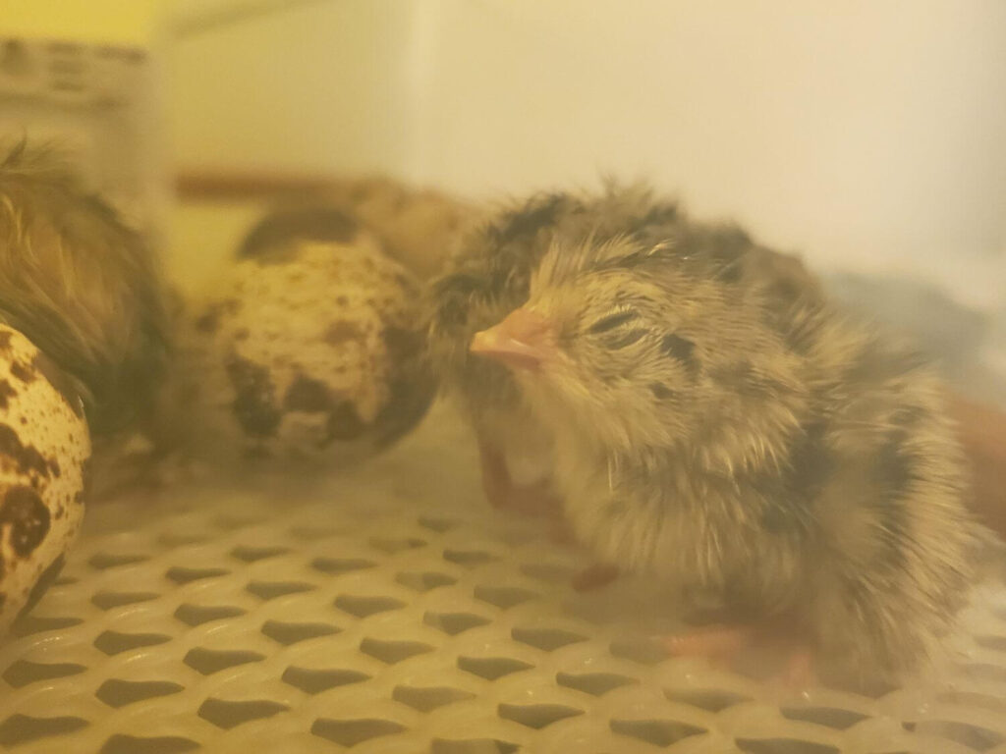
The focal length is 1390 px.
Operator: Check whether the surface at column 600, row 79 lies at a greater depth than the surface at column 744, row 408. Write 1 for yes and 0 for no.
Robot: 1
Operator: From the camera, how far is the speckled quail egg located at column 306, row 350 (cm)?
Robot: 14.2 cm
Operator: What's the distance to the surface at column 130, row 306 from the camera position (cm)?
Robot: 13.9 cm
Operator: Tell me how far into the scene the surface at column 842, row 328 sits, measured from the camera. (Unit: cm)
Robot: 13.1 cm
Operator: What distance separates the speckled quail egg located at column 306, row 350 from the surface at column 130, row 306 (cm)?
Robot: 1.8 cm
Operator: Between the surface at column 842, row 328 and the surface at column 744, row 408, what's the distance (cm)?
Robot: 1.5 cm
